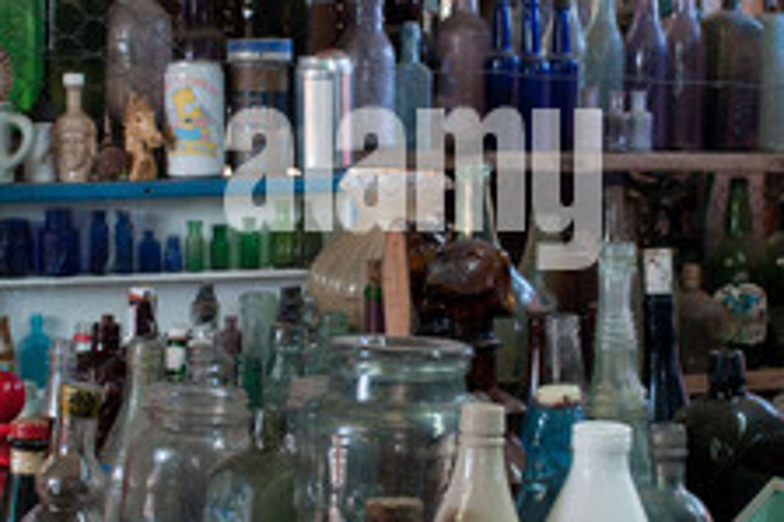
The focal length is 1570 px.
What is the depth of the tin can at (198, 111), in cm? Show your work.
Edge pixels: (195, 59), (194, 177)
Physical size ≈ 17.3 cm
Size in pixels = √((195 − 194)² + (177 − 59)²) = 118 px
Depth = focal length × physical size / size in pixels = 1570 × 17.3 / 118 = 230.2 cm
